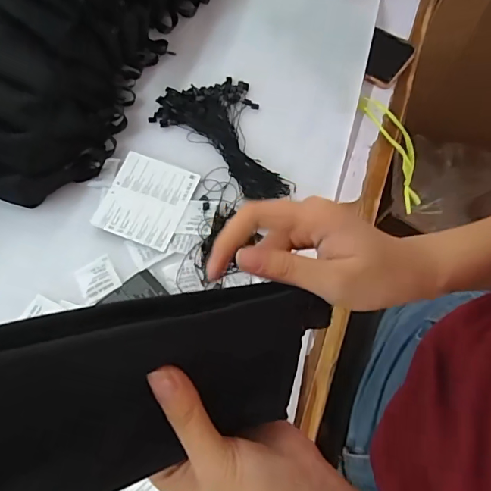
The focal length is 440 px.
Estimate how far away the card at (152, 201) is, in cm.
49.2
